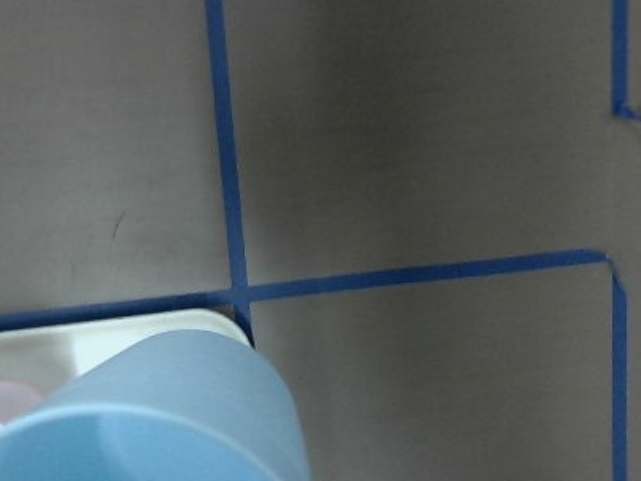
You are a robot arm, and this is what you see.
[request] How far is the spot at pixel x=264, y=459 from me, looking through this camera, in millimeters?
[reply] about 135 millimeters
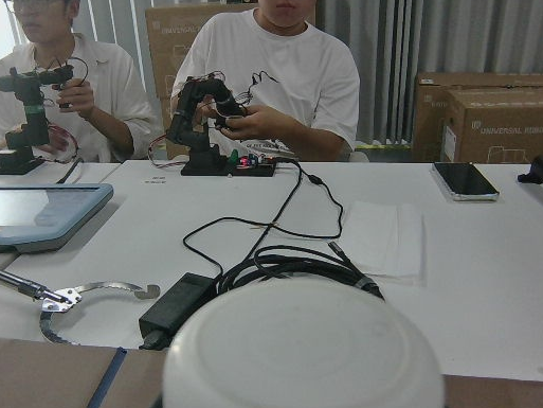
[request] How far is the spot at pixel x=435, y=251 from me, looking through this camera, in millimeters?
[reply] about 730 millimeters
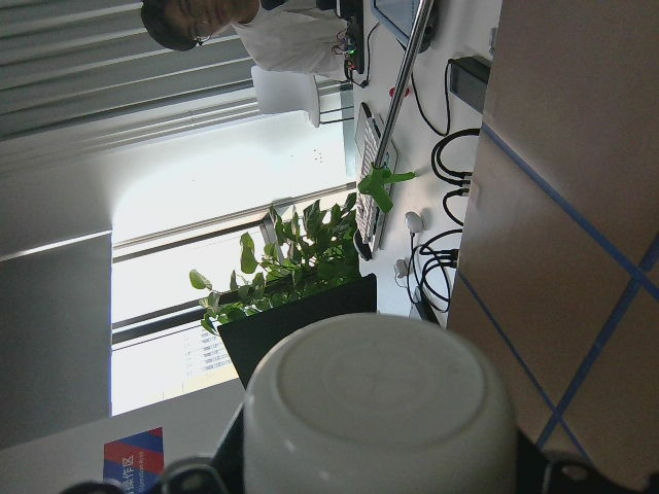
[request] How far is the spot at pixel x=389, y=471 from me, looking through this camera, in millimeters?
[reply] about 92 millimeters
